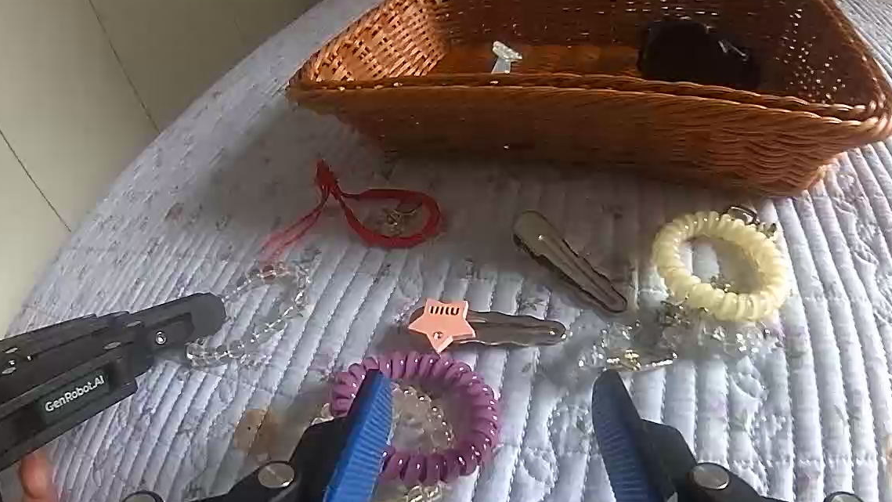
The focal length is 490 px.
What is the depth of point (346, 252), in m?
0.217
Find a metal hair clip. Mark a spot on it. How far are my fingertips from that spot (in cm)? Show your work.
Where the fingertips would meet: at (500, 400), depth ≈ 12.9 cm
Metal hair clip: at (568, 260), depth ≈ 18.1 cm
Forward = object depth − fingertip depth = 18.1 − 12.9 = 5.2 cm
Right of the fingertips ≈ 2.6 cm
Down from the fingertips ≈ -3.9 cm
Straight-line distance = √(forward² + right² + down²) = √(5.2² + 2.6² + (-3.9)²) = 7.0 cm
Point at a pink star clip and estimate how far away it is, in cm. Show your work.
Pixel: (447, 323)
Opposite edges: (416, 334), (467, 311)
Size in the image = √((467 − 416)² + (334 − 311)²) = 56 px
Real size ≈ 2.0 cm
Distance = focal length × real size / size in the image = 490 × 2.0 / 56 = 17.5 cm
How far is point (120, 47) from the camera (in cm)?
79.6
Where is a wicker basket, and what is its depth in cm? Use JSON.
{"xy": [576, 127], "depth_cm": 18.6}
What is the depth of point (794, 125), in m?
0.133
